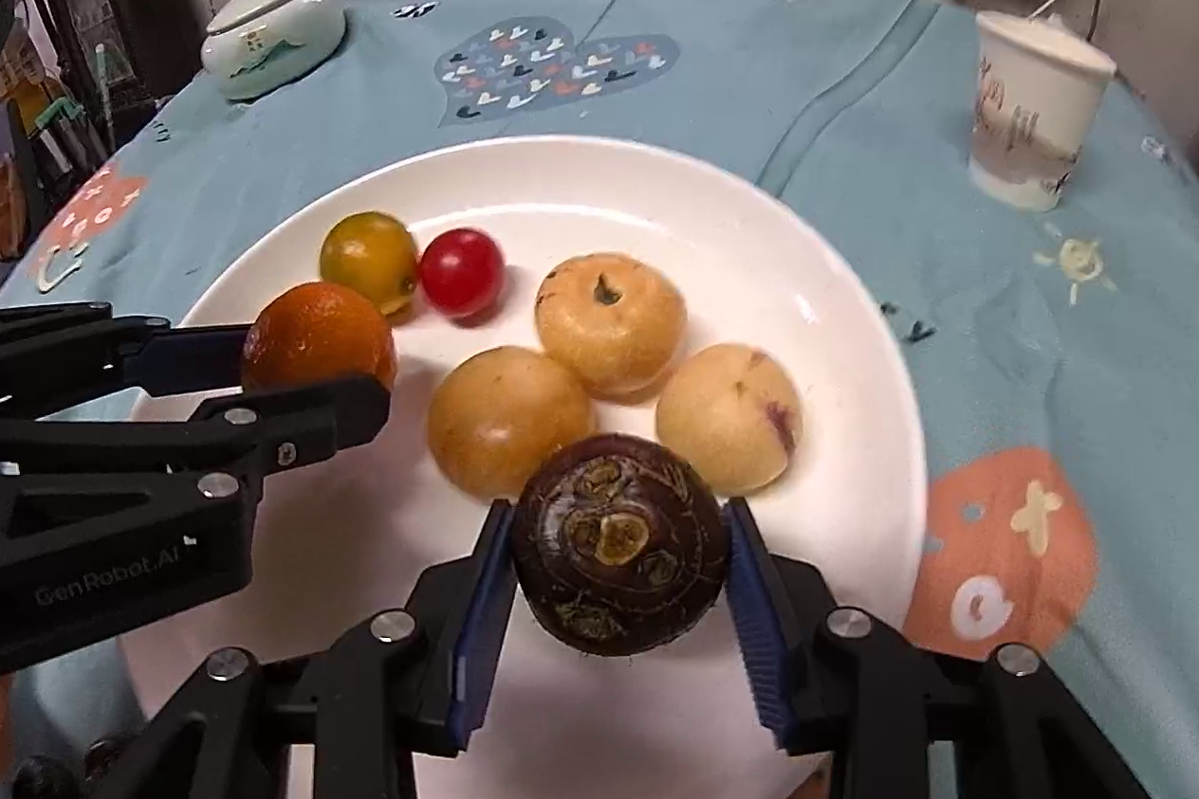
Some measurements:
I'm curious how wide the large dark brown fruit seen at (617, 541) is. About 3.9 cm
Let's figure out how wide the red tomato seen at (459, 263) is. About 3.0 cm
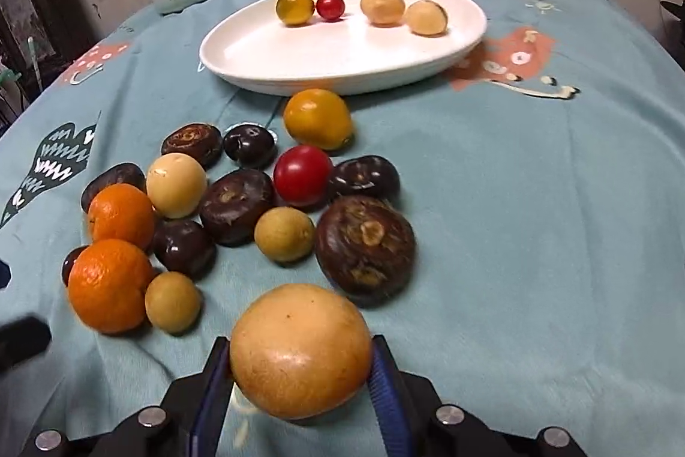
I'm curious how wide the tan round fruit seen at (302, 341) is. About 4.3 cm
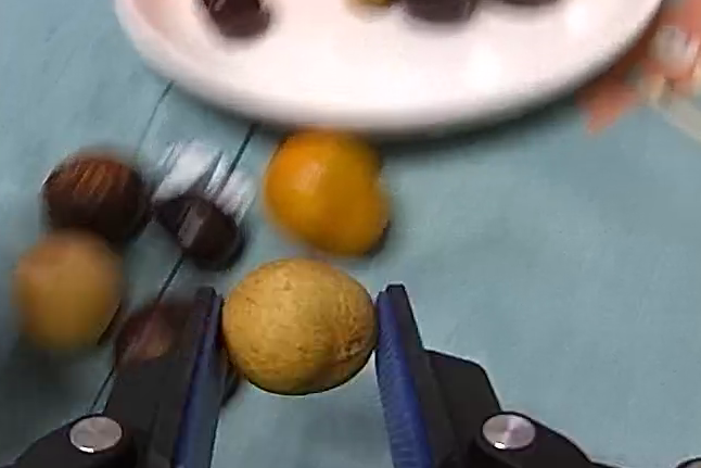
I'm curious how wide the small tan fruit seen at (298, 323) is. About 2.6 cm
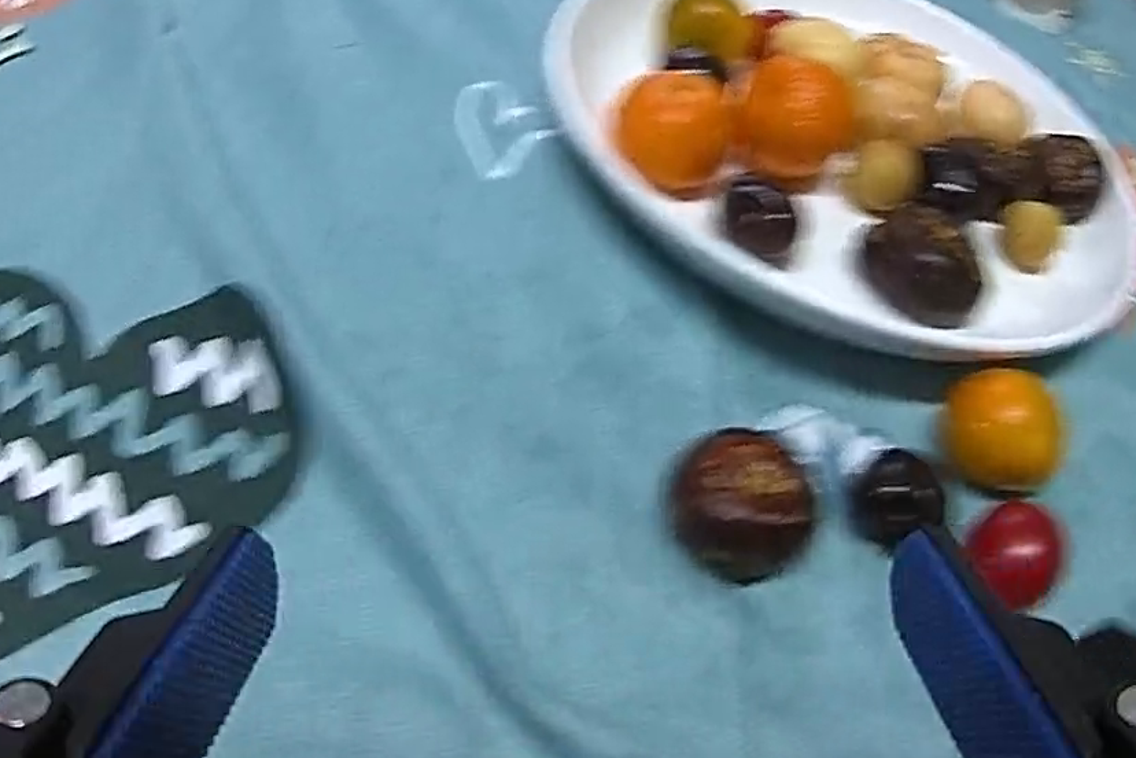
I'm curious how wide the dark brown fruit seen at (744, 503) is. About 3.9 cm
